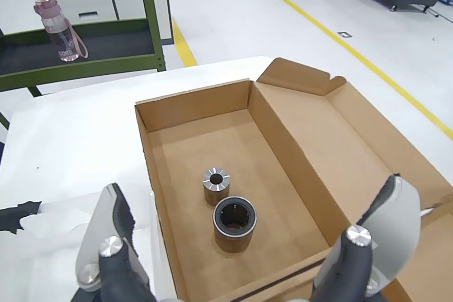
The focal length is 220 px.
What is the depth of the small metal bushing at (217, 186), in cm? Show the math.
True size ≈ 3.4 cm
Edge pixels: (203, 186), (229, 186)
Apparent size = 229 - 203 = 26 px
Depth = focal length · true size / apparent size = 220 · 3.4 / 26 = 28.8 cm
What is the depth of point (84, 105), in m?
0.45
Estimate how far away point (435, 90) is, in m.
1.57
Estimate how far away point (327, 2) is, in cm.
240.2
